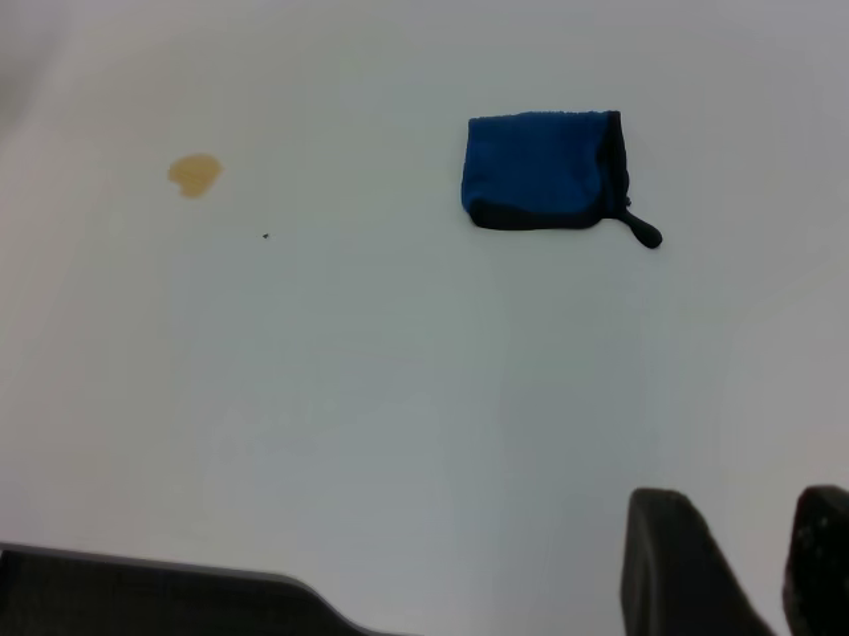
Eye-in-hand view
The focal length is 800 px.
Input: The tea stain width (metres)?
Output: Somewhere near 0.040 m.
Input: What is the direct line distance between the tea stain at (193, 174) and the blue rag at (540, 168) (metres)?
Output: ~0.271 m
